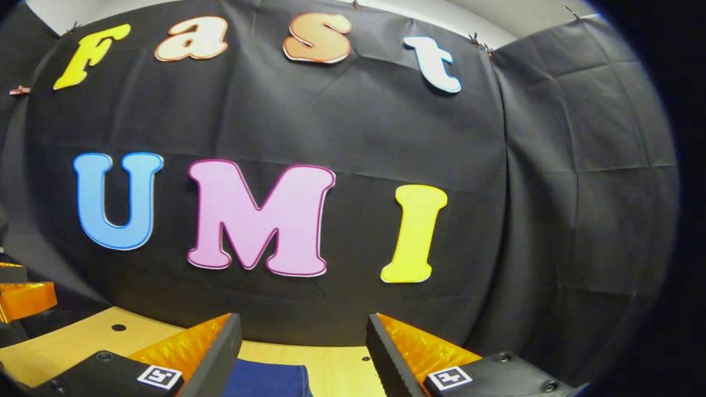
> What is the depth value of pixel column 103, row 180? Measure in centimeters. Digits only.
42.4
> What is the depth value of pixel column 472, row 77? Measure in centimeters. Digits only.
71.7
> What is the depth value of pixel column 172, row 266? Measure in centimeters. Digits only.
50.0
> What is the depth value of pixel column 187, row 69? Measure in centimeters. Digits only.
48.8
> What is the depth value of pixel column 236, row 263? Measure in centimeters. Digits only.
54.5
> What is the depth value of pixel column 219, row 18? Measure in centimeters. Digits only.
50.3
